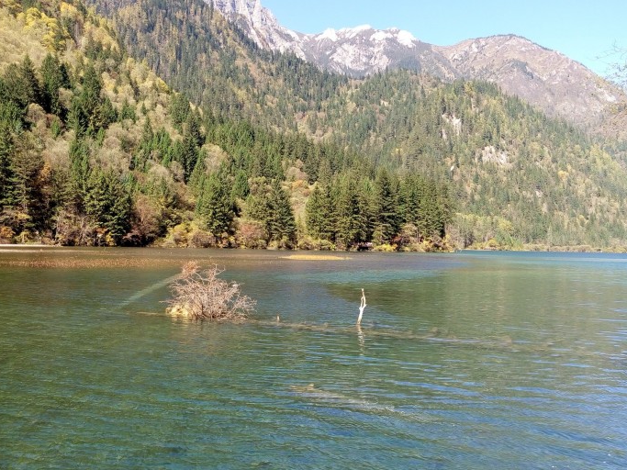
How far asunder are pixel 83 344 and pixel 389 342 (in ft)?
51.6

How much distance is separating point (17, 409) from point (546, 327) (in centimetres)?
3115

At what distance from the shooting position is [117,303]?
37.9 meters

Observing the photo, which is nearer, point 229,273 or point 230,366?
point 230,366

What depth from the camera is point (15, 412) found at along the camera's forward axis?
1479 centimetres

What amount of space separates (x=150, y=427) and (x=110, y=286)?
36355mm

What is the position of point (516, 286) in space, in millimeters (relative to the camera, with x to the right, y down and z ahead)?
(25021, 6421, 62537)

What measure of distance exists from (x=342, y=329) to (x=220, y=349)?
9330mm

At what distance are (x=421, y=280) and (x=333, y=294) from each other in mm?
21951

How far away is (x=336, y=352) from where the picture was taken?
80.8 ft

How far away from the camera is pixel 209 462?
12.2 metres

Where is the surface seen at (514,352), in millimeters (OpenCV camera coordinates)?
(10317, 6020, 26020)

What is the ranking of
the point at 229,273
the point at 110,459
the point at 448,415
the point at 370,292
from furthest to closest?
the point at 229,273 → the point at 370,292 → the point at 448,415 → the point at 110,459

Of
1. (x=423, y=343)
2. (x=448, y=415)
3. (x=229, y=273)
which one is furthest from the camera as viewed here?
(x=229, y=273)

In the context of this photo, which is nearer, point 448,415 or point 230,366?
point 448,415

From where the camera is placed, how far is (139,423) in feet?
47.4

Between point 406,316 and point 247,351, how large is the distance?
16.4 meters

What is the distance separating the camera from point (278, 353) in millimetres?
23712

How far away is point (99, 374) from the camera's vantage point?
19.3 meters

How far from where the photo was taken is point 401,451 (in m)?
13.2

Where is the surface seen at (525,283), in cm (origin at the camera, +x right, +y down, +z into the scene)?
(2847, 649, 6810)

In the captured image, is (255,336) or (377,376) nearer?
(377,376)

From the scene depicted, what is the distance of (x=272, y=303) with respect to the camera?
41.0 m
